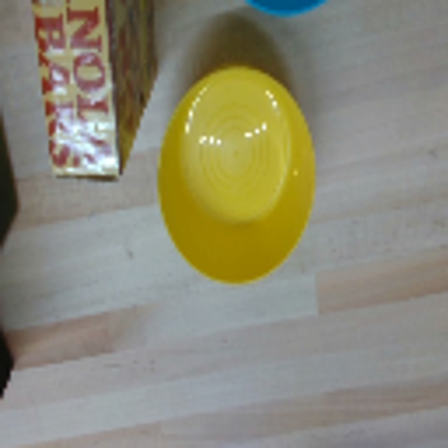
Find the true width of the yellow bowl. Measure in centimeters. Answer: 11 centimetres
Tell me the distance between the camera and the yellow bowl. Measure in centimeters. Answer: 34 centimetres
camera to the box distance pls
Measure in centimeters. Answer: 20 centimetres
